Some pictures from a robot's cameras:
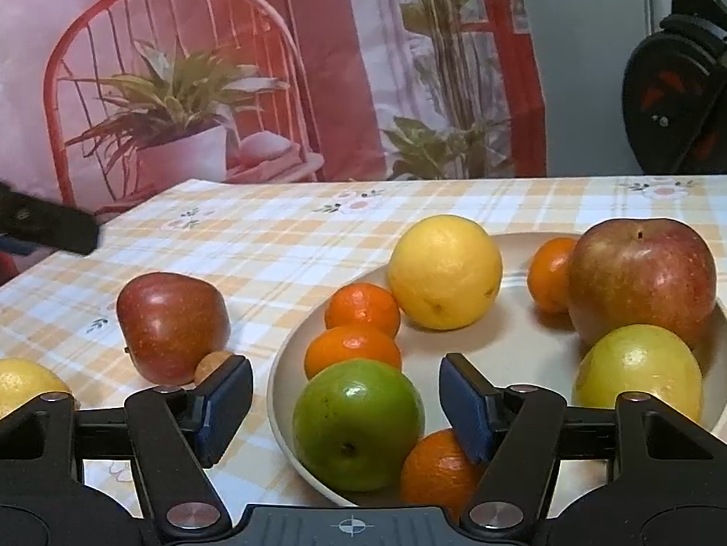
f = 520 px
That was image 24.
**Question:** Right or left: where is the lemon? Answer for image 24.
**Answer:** left

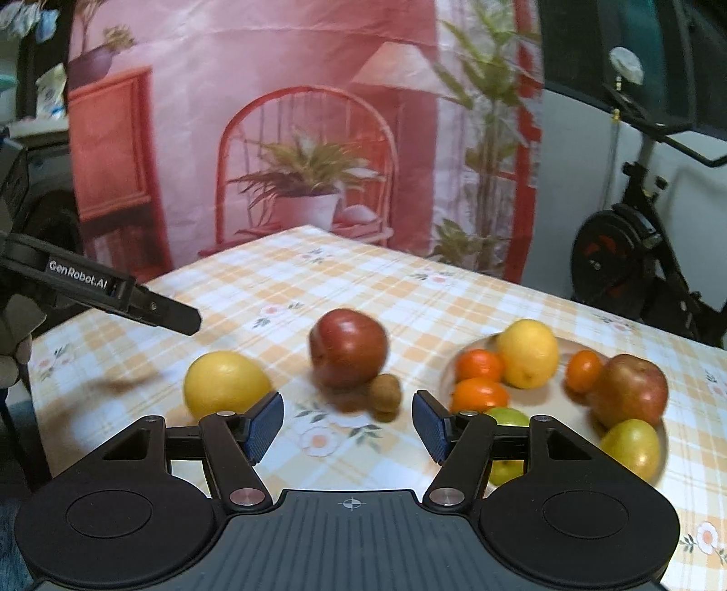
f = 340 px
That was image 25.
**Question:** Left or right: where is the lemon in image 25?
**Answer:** right

